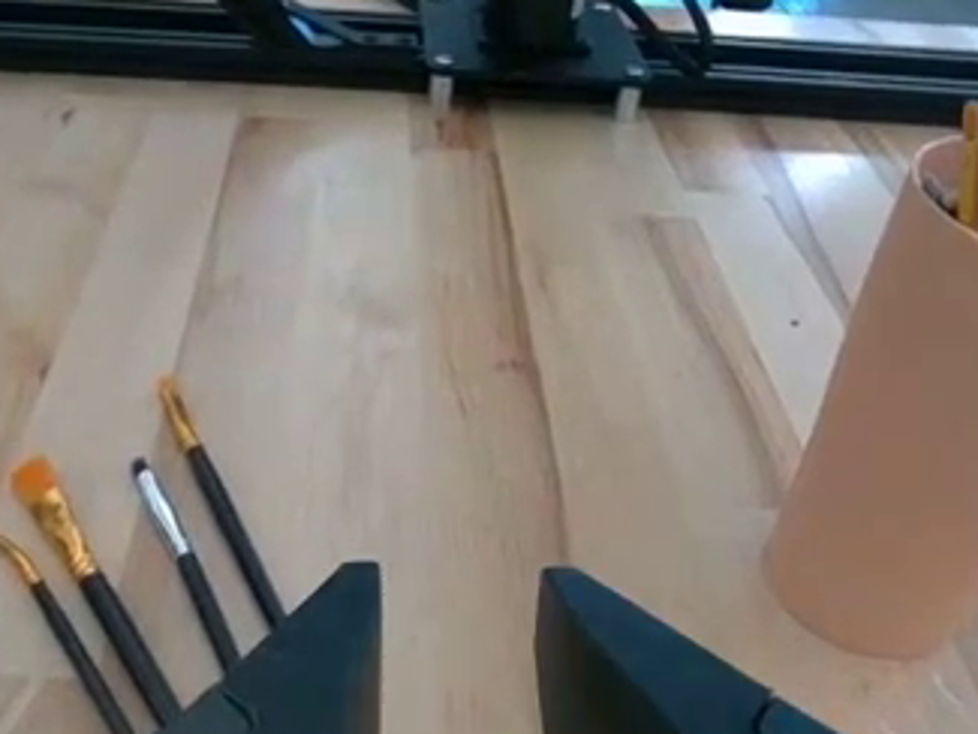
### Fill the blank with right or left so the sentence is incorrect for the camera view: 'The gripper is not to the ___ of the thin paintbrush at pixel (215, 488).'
Right

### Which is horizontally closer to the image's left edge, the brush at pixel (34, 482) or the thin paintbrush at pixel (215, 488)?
The brush

